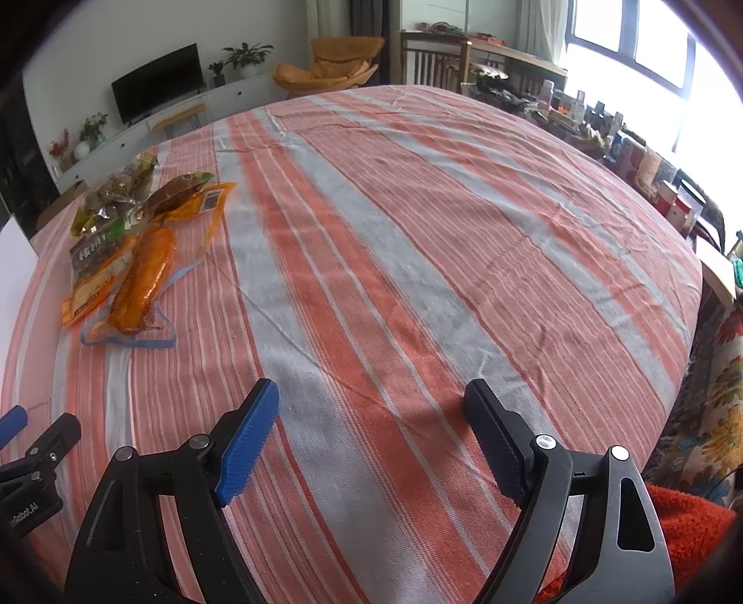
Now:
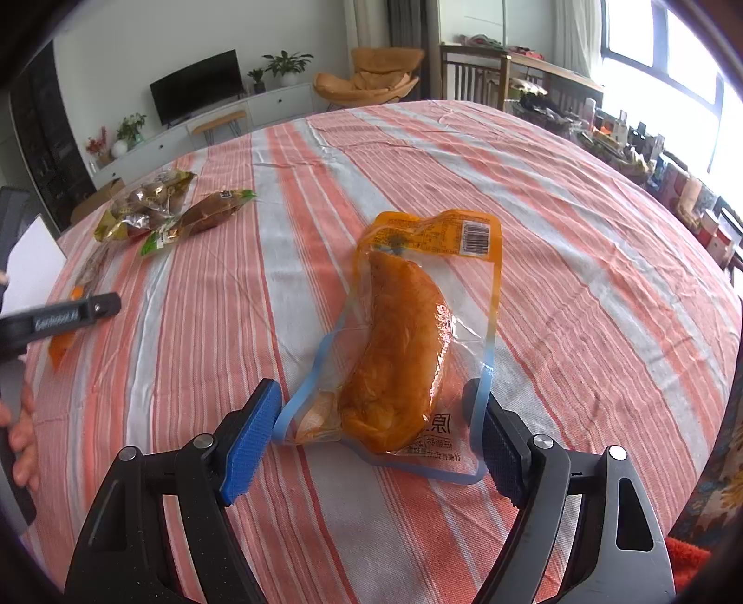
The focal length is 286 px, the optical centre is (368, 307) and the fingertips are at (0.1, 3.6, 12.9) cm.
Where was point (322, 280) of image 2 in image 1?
[281, 241]
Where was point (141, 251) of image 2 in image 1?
[111, 235]
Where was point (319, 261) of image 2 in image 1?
[278, 226]
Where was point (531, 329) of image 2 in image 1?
[472, 271]
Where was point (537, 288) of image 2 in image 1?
[478, 238]
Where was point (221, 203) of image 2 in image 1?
[183, 184]
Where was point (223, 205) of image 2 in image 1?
[185, 186]
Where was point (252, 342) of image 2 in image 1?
[220, 297]
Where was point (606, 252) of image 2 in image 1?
[549, 209]
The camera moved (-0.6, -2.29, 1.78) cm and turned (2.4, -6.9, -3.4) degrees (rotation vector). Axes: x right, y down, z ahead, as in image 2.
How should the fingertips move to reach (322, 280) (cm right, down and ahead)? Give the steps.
Match in image 1: (281, 241)
Lens distortion: too large to triangulate
Depth ≈ 17.3 cm
Right of the camera = (x − centre x) × depth / focal length = (322 − 368) × 17.3 / 286 = -2.8 cm
Down from the camera = (y − centre y) × depth / focal length = (280 − 307) × 17.3 / 286 = -1.6 cm
From the fingertips = (right, down, depth) − fingertips = (-2.8, -1.6, 17.3) − (0.1, 3.6, 12.9) = (-2.9, -5.2, 4.4) cm
Would closing now pinch that exact spot? no
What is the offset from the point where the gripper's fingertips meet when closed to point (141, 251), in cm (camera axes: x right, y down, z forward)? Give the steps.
Match in image 1: (111, 235)
Lens distortion: too large to triangulate
Depth ≈ 19.7 cm
Right of the camera ≈ -20.7 cm
Down from the camera ≈ -5.1 cm
From the fingertips = (right, down, depth) − fingertips = (-20.7, -5.1, 19.7) − (0.1, 3.6, 12.9) = (-20.8, -8.7, 6.8) cm
Would closing now pinch that exact spot? no
